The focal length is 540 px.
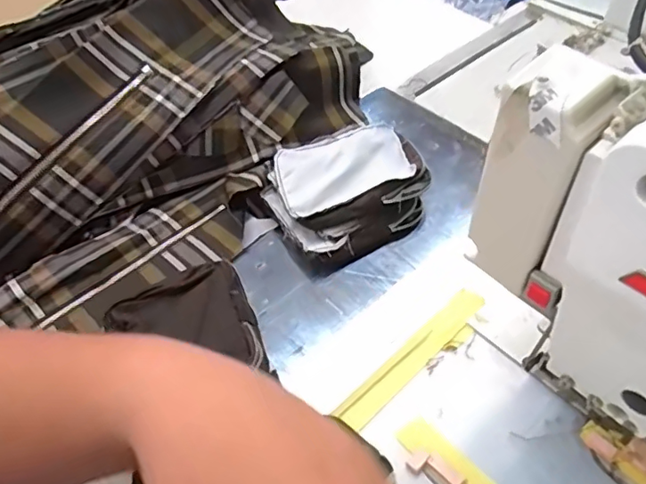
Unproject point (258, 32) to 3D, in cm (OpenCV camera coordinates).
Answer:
(-7.1, -23.6, 61.5)

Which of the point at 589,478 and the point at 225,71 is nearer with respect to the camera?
the point at 589,478

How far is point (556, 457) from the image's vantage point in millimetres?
368

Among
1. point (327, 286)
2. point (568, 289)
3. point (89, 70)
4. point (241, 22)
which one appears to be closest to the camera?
point (568, 289)

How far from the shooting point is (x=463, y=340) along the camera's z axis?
17.03 inches

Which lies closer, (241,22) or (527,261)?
(527,261)

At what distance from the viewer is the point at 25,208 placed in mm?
499

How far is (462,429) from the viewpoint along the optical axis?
1.274 ft

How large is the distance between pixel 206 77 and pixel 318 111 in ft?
0.420

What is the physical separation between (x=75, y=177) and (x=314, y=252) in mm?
233

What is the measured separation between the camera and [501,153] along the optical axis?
10.20 inches

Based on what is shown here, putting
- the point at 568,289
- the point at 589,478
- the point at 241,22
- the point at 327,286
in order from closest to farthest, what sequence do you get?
1. the point at 568,289
2. the point at 589,478
3. the point at 327,286
4. the point at 241,22

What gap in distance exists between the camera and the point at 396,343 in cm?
43.6

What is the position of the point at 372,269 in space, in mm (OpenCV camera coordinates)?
(46, 25, 491)

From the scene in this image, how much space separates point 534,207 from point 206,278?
0.291 m

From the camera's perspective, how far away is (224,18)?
2.014 ft

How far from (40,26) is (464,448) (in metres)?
0.550

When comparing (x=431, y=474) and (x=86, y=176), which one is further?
(x=86, y=176)

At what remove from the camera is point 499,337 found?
0.430m

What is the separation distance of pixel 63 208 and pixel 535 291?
0.420 m

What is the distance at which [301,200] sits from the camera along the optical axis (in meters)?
0.505

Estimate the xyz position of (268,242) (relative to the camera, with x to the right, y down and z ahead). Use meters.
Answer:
(-0.051, 0.000, 0.520)

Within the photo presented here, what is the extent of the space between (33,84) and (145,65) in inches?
4.03
